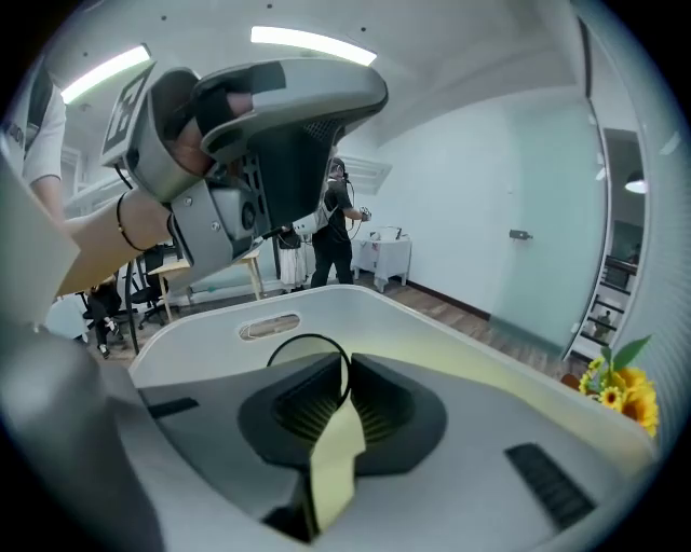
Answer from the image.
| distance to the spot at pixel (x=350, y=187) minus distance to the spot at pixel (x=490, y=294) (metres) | 1.02 |
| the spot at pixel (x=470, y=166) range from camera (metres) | 1.22 |
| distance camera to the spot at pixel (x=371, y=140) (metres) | 2.18 |
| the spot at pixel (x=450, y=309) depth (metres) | 1.68 |
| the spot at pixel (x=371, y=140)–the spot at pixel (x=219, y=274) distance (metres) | 3.15 |
